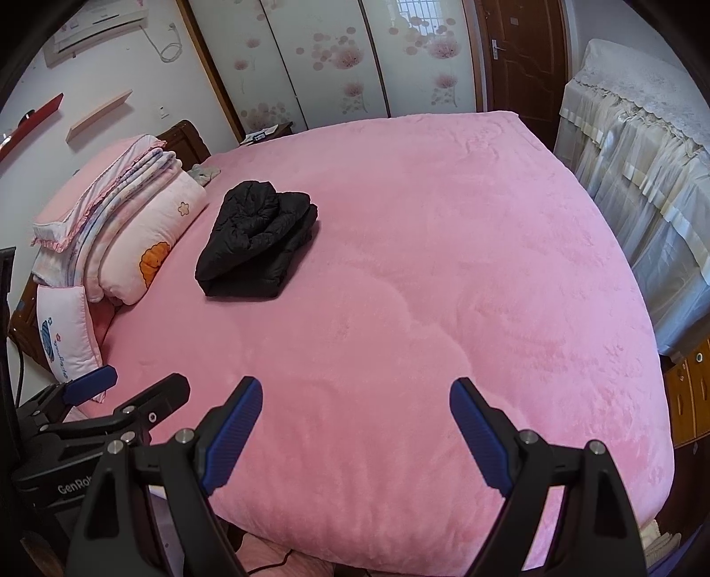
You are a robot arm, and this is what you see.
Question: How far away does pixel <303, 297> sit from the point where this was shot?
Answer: approx. 571 millimetres

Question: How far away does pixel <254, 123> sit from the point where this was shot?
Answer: approx. 1955 millimetres

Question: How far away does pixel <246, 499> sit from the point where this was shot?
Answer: approx. 344 millimetres

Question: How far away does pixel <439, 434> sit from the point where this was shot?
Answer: approx. 352 millimetres

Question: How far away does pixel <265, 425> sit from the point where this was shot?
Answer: approx. 421 millimetres

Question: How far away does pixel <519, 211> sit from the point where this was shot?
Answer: approx. 563 millimetres

